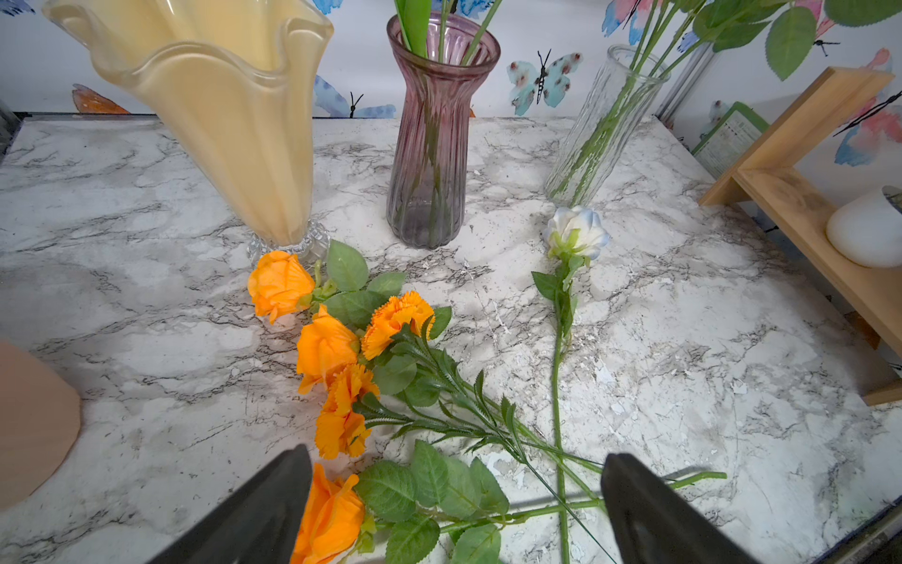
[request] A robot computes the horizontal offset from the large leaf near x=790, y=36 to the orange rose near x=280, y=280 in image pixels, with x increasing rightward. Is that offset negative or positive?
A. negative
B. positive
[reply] A.
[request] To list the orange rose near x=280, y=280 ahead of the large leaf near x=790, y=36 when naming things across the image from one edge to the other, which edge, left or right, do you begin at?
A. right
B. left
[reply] B.
